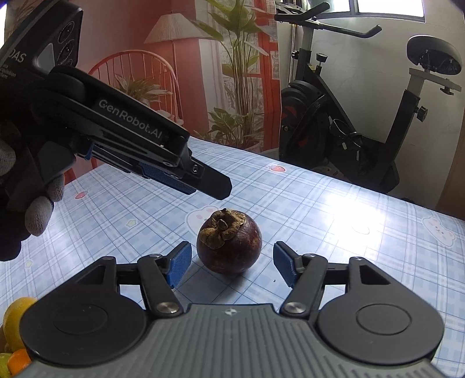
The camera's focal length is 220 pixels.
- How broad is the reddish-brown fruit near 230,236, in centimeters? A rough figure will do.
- About 5 centimeters, judging by the image.
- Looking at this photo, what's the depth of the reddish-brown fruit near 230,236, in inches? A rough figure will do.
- Estimated at 7 inches.
